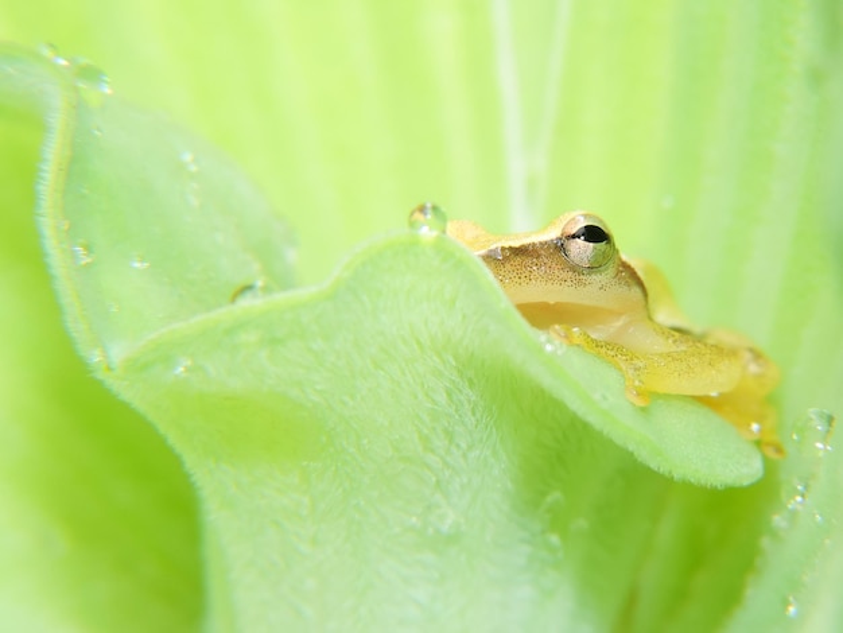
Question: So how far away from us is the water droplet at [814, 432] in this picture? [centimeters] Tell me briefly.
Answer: About 6.7 cm from the camera.

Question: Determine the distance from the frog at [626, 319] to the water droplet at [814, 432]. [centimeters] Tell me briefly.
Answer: Close to 1.6 cm.

